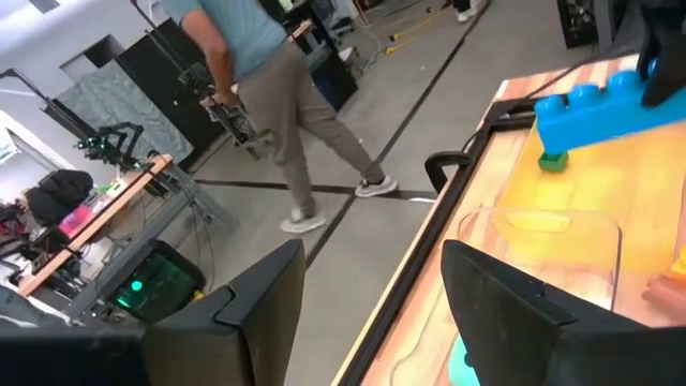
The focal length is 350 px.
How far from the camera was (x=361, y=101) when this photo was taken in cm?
358.4

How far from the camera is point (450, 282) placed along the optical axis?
0.322 ft

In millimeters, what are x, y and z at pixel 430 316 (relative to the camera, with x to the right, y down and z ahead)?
(122, 173, 498)

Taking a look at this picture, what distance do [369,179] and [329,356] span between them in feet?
3.556

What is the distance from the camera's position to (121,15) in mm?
4381

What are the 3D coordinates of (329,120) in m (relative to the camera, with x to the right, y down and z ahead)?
(-0.085, -0.413, 1.897)

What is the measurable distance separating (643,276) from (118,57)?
18.097 feet

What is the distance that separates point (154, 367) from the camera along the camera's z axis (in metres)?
0.036

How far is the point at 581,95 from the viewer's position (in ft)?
1.136

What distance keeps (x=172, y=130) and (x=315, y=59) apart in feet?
8.059

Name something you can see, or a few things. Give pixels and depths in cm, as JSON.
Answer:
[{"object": "person", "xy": [268, 86], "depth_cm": 157.4}]

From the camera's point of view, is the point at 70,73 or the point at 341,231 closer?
the point at 341,231

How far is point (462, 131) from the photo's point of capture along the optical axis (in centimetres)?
227.9

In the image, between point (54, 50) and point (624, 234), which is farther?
point (54, 50)

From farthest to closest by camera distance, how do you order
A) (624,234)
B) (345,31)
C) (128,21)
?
1. (345,31)
2. (128,21)
3. (624,234)

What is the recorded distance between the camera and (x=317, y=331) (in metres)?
1.718

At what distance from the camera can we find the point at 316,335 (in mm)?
1701

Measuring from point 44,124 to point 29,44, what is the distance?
929mm
